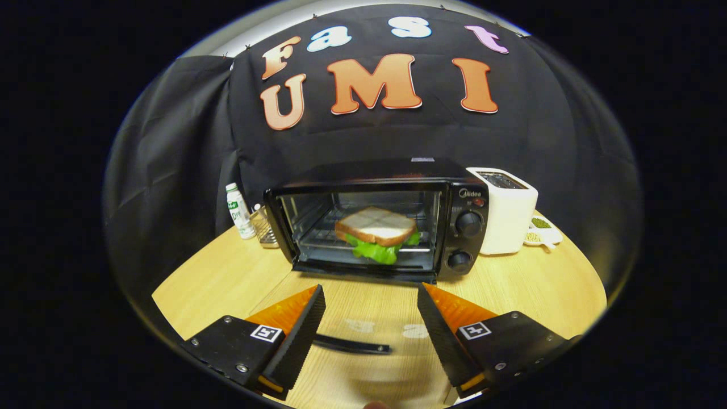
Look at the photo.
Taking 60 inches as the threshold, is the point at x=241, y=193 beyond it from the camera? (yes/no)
No.

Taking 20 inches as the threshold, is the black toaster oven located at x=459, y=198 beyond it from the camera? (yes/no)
No.

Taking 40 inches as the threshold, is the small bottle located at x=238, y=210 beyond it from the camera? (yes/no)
No.

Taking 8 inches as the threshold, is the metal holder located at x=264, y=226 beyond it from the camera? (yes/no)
Yes.

